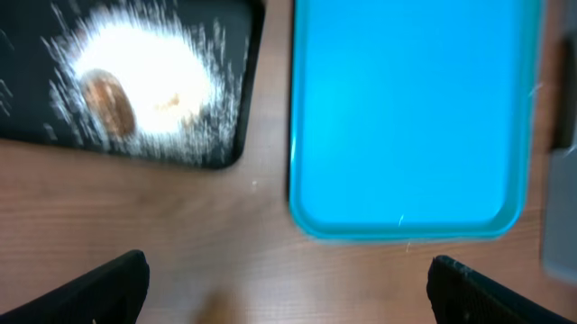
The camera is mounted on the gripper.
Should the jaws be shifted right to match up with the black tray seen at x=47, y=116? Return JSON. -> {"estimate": false}
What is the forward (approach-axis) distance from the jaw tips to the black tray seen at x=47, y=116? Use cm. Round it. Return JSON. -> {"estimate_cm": 19}
